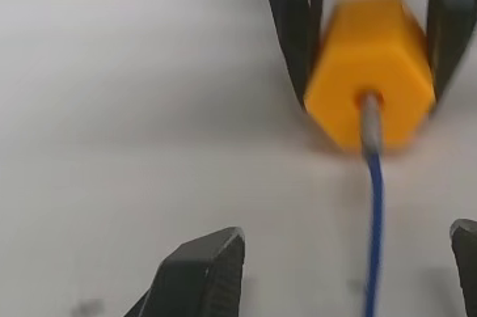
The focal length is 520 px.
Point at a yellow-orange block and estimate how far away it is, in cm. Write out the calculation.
Position in the image: (374, 42)
Edge pixels: (314, 75), (430, 71)
Size in pixels = √((430 − 314)² + (75 − 71)²) = 116 px
True size ≈ 2.8 cm
Depth = focal length × true size ÷ size in pixels = 520 × 2.8 ÷ 116 = 12.6 cm
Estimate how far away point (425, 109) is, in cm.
12.7
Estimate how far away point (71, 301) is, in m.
0.118
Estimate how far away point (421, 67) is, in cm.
12.3
